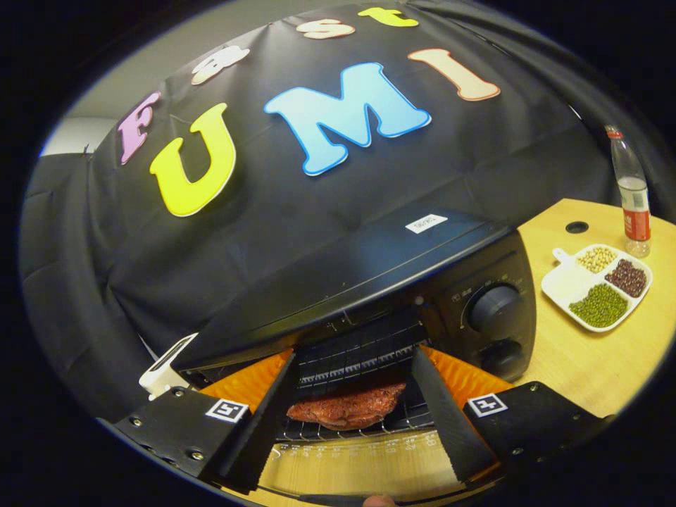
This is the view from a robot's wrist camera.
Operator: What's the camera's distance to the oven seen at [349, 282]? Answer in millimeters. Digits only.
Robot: 153
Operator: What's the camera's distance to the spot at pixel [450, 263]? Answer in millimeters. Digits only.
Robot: 105
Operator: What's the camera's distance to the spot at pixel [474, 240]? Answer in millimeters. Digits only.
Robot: 109
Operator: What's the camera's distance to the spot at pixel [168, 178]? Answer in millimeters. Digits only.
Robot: 470
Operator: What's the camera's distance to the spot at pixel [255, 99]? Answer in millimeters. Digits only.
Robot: 410
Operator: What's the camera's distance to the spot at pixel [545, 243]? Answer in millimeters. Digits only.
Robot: 288
